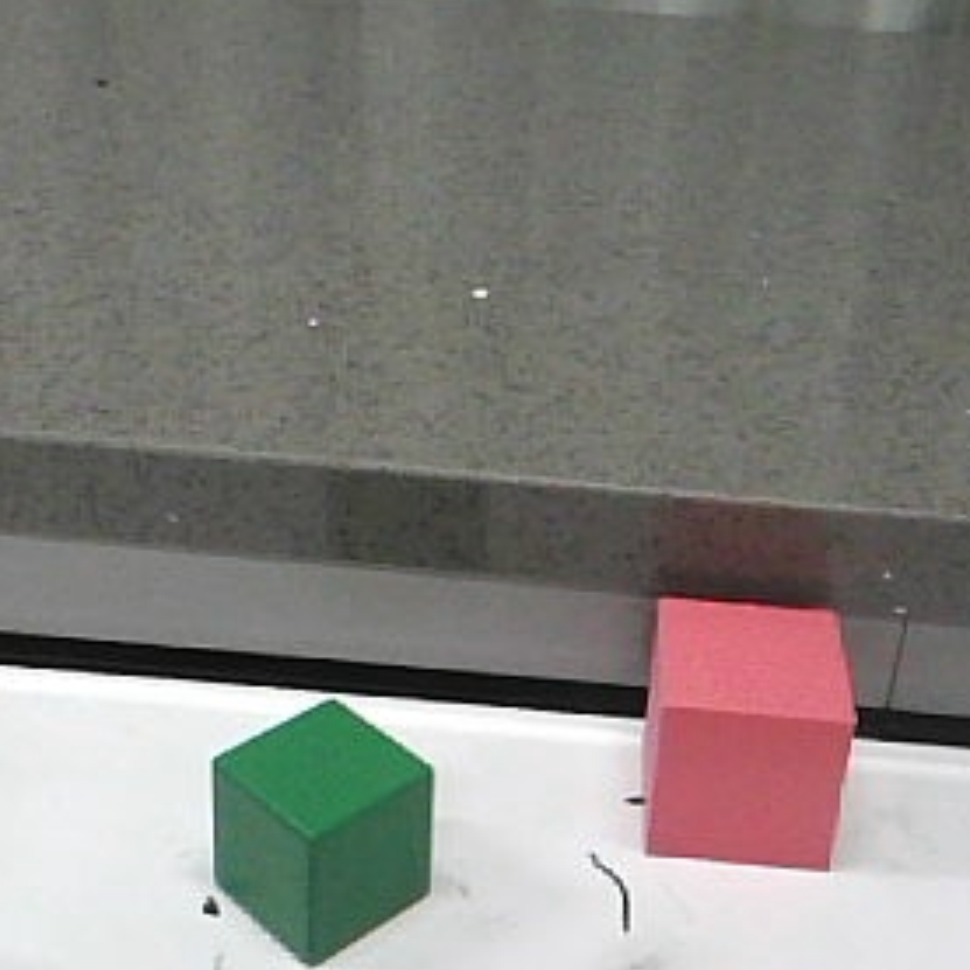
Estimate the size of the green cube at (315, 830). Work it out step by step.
Physical size ≈ 7.4 cm
Edges: (222, 889), (420, 764)
Size in pixels = √((420 − 222)² + (889 − 764)²) = 234 px
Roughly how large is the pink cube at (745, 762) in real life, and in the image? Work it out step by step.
Physical size ≈ 8.1 cm
Edges: (738, 858), (759, 607)
Size in pixels = √((759 − 738)² + (858 − 607)²) = 252 px
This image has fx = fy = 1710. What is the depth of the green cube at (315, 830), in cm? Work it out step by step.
Depth = focal length × physical size ÷ size in pixels = 1710 × 7.4 ÷ 234 = 54.1 cm
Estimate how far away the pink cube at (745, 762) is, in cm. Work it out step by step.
Depth = focal length × physical size ÷ size in pixels = 1710 × 8.1 ÷ 252 = 55.0 cm
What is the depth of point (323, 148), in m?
0.86
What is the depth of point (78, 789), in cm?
56.8
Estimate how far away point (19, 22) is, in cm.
103.0
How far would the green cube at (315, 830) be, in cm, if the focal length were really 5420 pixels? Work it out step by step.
Depth = focal length × physical size ÷ size in pixels = 5420 × 7.4 ÷ 234 = 171.4 cm
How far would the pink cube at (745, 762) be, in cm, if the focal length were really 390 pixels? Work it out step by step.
Depth = focal length × physical size ÷ size in pixels = 390 × 8.1 ÷ 252 = 12.5 cm
